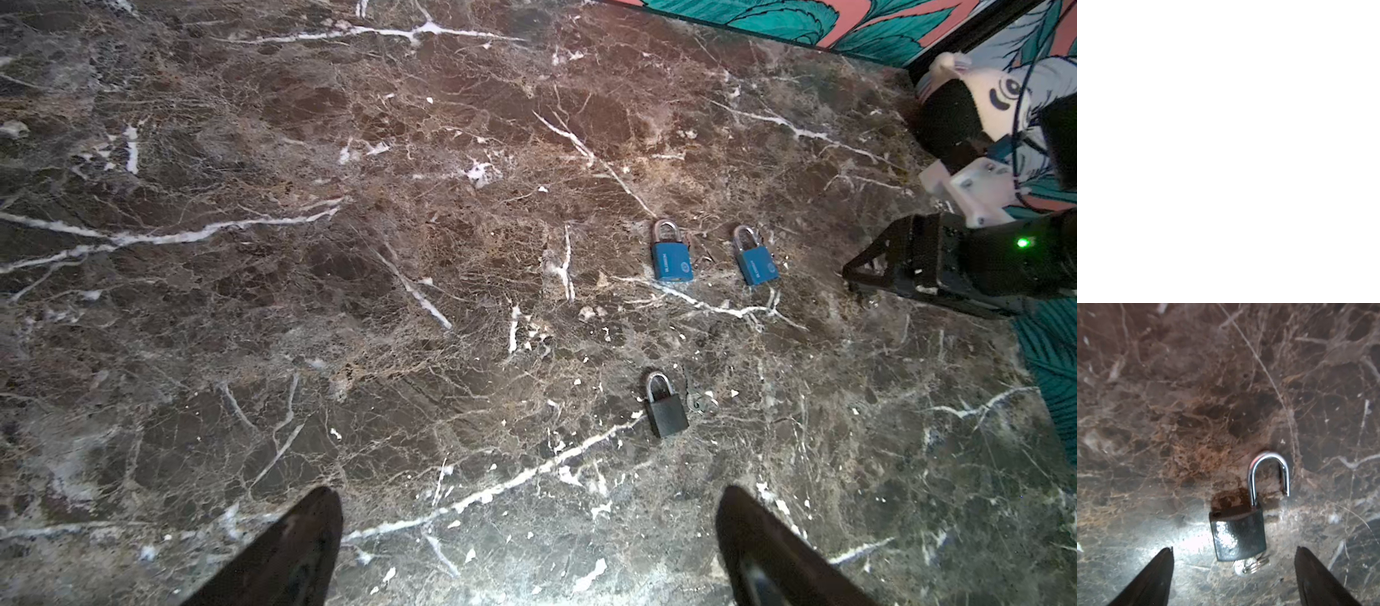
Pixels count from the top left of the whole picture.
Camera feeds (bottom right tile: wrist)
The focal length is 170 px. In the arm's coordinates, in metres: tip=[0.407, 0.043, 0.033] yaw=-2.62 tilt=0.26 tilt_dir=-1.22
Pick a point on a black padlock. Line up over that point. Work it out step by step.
Black padlock: pixel (1238, 533)
Going straight down, the gripper lands at: (1231, 548)
Gap right in the image ≈ 0.004 m
Gap up in the image ≈ 0.008 m
Image right, in the arm's axes = (cos(yaw), sin(yaw)) = (cos(-2.62), sin(-2.62)) = (-0.867, -0.498)
Image up, in the arm's axes = (-sin(yaw), cos(yaw)) = (0.498, -0.867)
Move = gap right * image right + gap up * image up = 0.004 * (-0.867, -0.498) + 0.008 * (0.498, -0.867) = (0.001, -0.009) m
Goal = tip + move = (0.407, 0.043) + (0.001, -0.009) = (0.408, 0.034) m
Length of the move = sqrt(0.001^2 + (-0.009)^2) = 0.009 m
Lined up before moving (within 0.02 m)? 0.009 < 0.02, so yes
